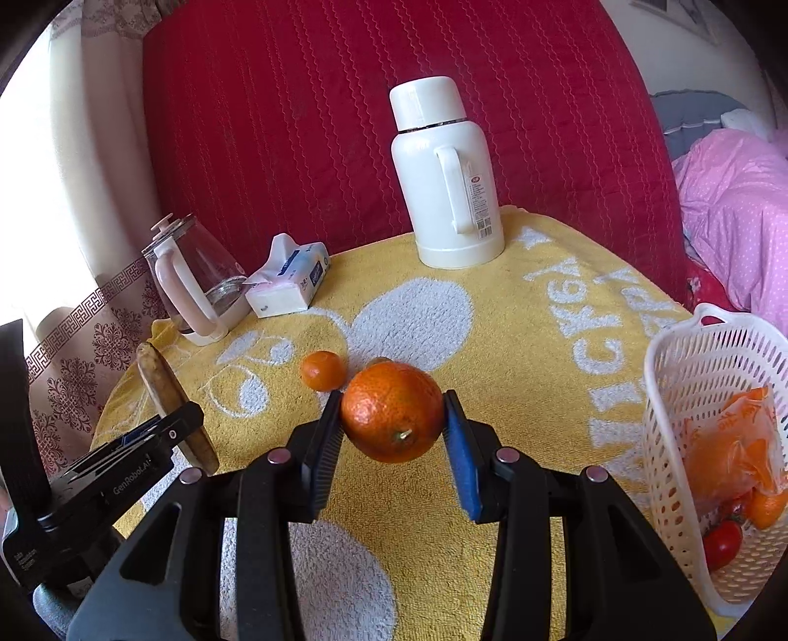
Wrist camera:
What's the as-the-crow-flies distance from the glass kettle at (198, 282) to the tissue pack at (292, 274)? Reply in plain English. About 16.0 centimetres.
